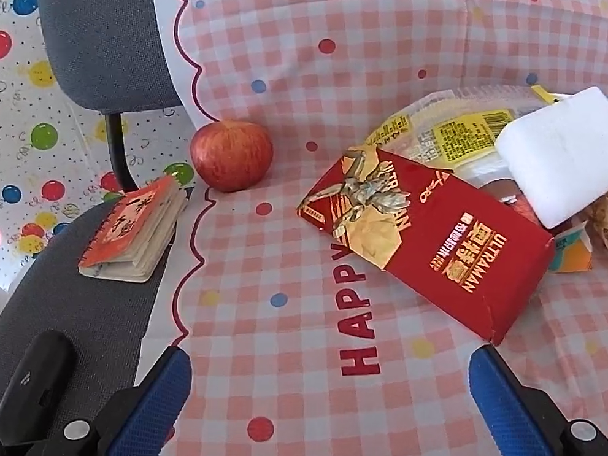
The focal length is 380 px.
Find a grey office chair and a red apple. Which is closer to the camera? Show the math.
Grey office chair: at (98, 33), depth ≈ 28.3 cm
Red apple: at (231, 154), depth ≈ 33.2 cm
Compare the depths: 28.3 < 33.2
Closer to the camera: grey office chair
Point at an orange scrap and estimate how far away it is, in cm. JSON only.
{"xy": [573, 253], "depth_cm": 24.1}
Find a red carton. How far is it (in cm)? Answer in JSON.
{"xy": [435, 241], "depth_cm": 23.2}
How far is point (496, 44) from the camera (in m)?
0.310
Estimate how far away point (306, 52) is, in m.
0.312
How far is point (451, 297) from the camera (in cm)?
21.8
